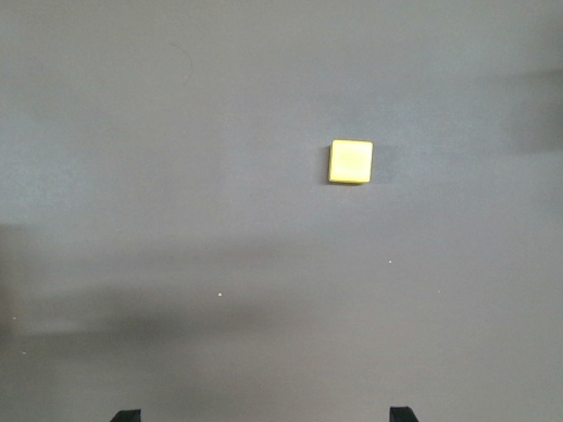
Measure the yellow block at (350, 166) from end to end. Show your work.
Real size ~ 5.3 cm
Edge pixels: (349, 183), (352, 141)
Size in the image = sqrt((352 - 349)**2 + (183 - 141)**2) = 42 px
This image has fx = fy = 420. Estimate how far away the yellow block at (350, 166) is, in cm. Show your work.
Depth = focal length * real size / size in the image = 420 * 5.3 / 42 = 53.0 cm
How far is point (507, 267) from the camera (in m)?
0.586
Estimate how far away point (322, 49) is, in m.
0.550
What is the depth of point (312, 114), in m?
0.564
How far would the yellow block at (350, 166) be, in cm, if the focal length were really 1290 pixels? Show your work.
Depth = focal length * real size / size in the image = 1290 * 5.3 / 42 = 162.8 cm
